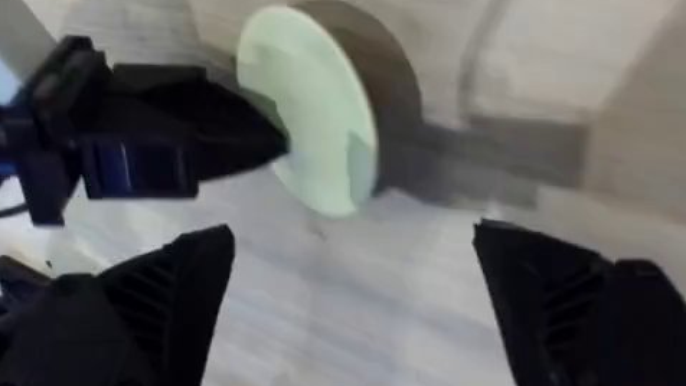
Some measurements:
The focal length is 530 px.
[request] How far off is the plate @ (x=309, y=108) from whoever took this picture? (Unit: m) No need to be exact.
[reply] approximately 0.28 metres
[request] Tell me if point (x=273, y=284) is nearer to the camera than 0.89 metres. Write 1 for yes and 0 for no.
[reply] 1
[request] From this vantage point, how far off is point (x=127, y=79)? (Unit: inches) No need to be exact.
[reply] approximately 12 inches
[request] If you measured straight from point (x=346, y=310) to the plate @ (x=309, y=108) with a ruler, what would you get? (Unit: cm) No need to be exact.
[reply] approximately 14 centimetres
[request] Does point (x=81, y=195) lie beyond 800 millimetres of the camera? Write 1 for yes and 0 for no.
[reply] 0
